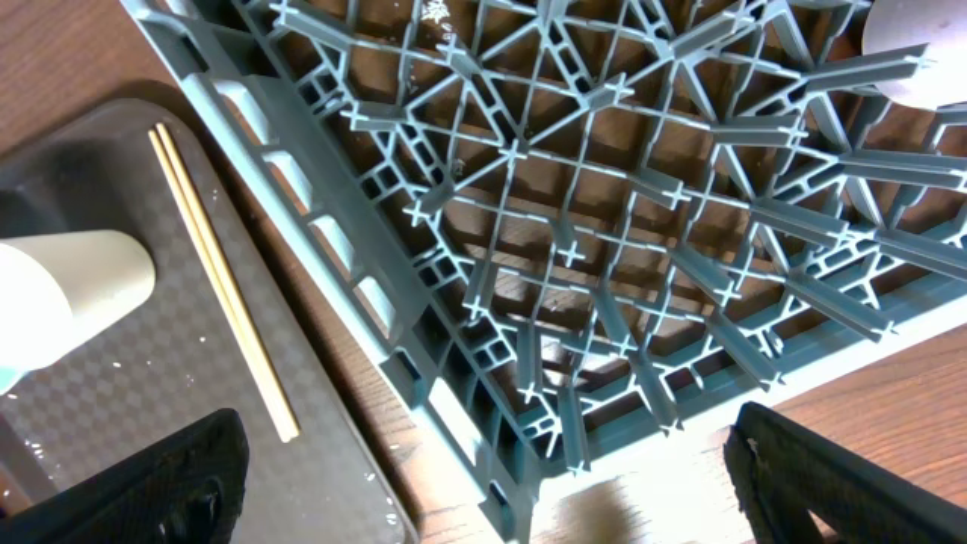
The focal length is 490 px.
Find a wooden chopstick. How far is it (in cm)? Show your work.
Pixel: (176, 174)
Edge pixels: (155, 128), (291, 437)
Size in pixels = √((291 − 155)² + (437 − 128)²) = 338 px
Physical size ≈ 24.0 cm
Distance = focal length × physical size / size in pixels = 490 × 24.0 / 338 = 34.8 cm
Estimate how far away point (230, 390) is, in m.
0.374
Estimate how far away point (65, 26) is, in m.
0.314
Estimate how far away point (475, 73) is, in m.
0.285
